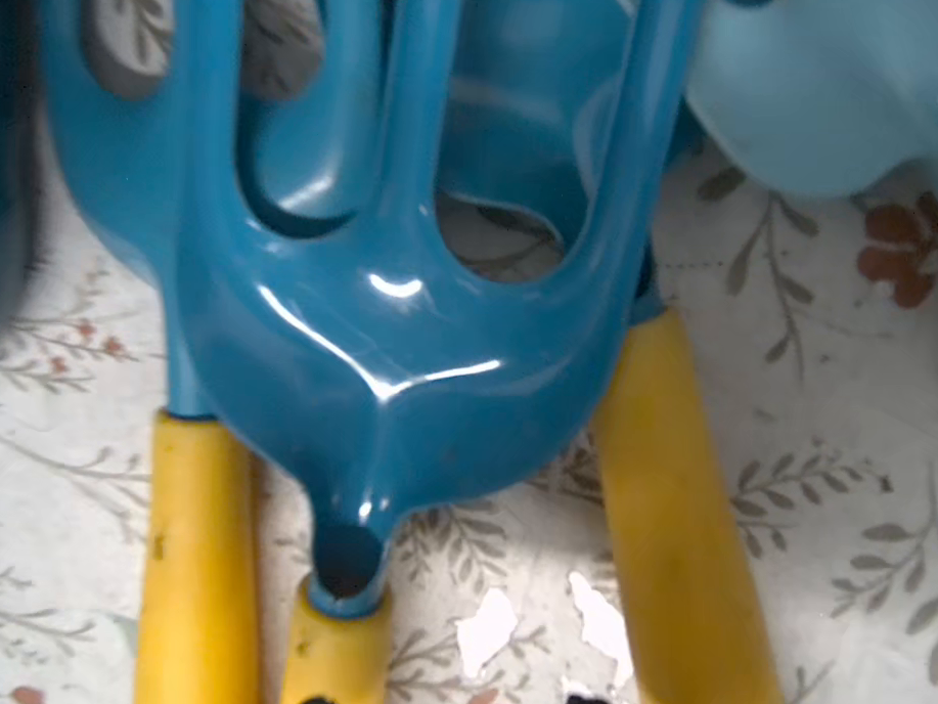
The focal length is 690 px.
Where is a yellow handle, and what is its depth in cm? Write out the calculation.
Position in the image: (711, 698)
Opposite edges: (631, 645), (762, 614)
Span in pixels = sqrt((762 - 631)^2 + (645 - 614)^2) = 135 px
Physical span ≈ 2.2 cm
Depth = focal length * physical span / span in pixels = 690 * 2.2 / 135 = 11.2 cm
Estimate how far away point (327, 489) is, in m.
0.102
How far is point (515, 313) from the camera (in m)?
0.094
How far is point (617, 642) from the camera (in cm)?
13.9
